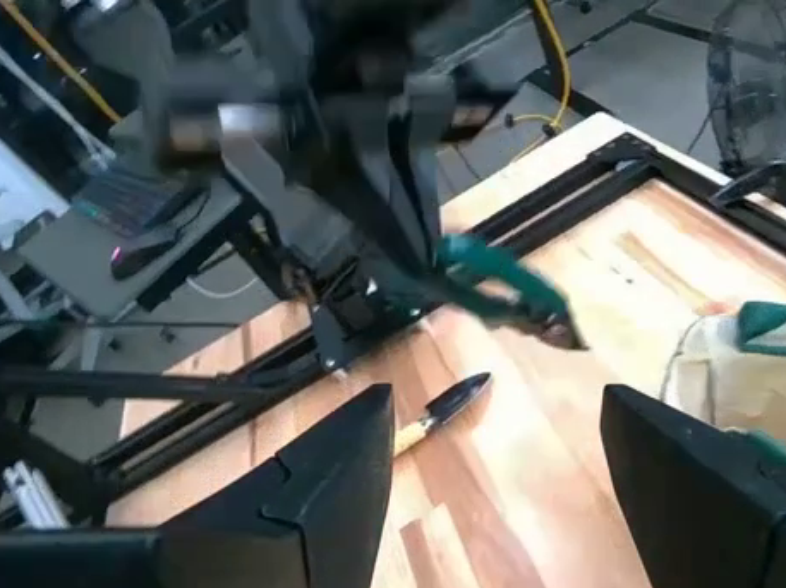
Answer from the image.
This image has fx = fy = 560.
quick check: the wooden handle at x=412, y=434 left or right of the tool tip The answer is left.
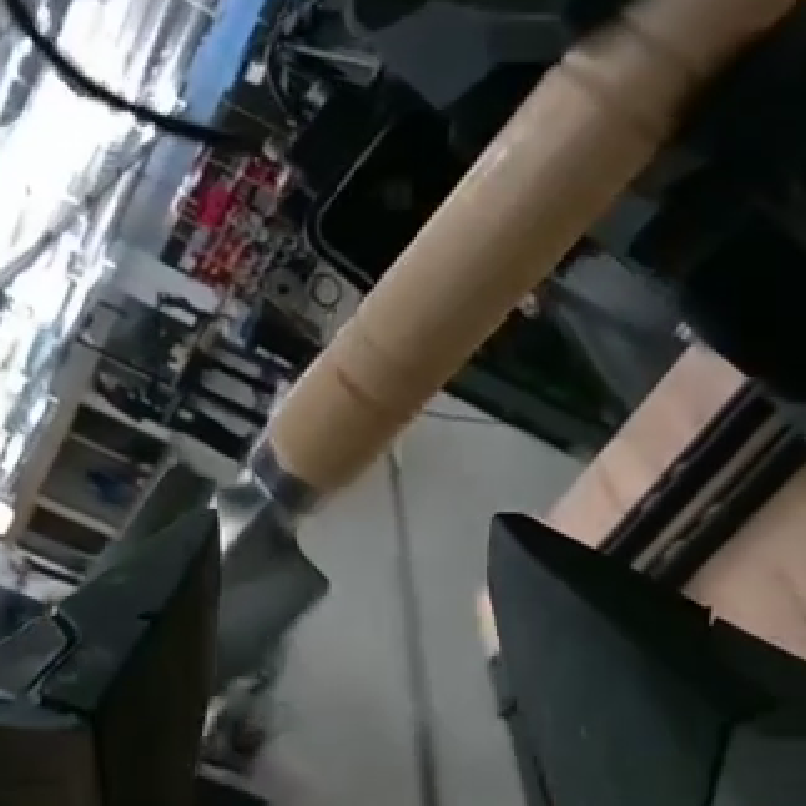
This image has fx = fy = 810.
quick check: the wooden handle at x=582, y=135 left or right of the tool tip The answer is right.
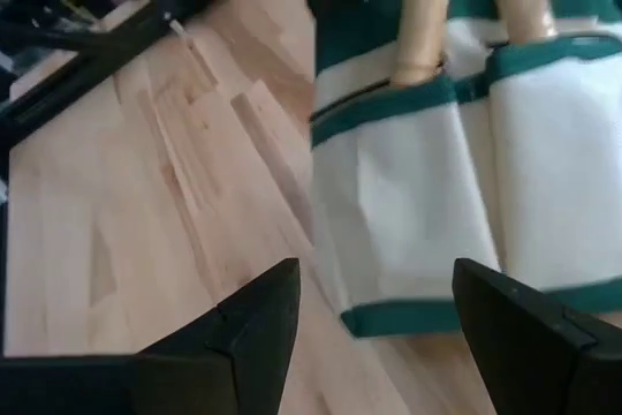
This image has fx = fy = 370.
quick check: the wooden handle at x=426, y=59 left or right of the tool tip The answer is right.
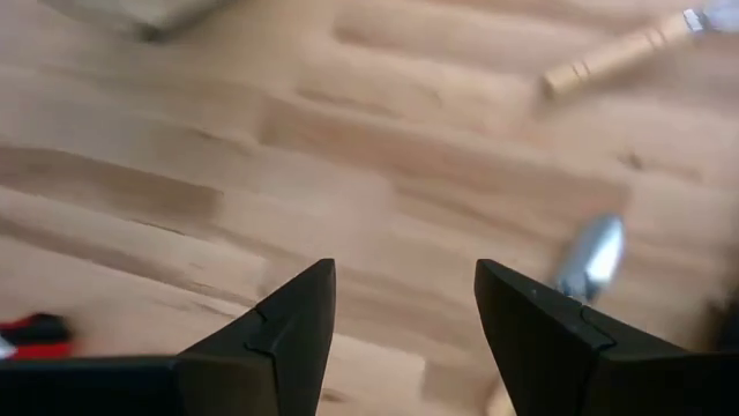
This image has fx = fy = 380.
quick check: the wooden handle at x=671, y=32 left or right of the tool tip The answer is right.
